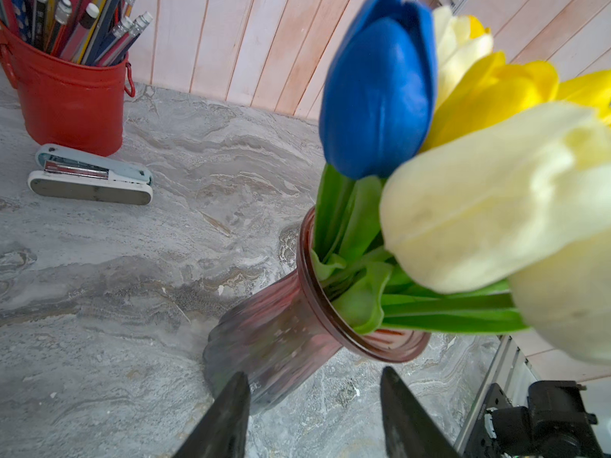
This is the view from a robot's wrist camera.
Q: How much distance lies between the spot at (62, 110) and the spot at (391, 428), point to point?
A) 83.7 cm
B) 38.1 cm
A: B) 38.1 cm
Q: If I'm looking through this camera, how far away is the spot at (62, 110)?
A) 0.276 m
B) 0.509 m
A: A) 0.276 m
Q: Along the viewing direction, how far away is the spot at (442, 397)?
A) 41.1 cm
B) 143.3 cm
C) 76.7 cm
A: A) 41.1 cm
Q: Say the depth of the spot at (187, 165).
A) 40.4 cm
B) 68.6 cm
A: A) 40.4 cm
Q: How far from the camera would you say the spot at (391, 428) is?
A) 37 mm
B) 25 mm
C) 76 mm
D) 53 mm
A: C) 76 mm
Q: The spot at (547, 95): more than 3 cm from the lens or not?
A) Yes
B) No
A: A) Yes
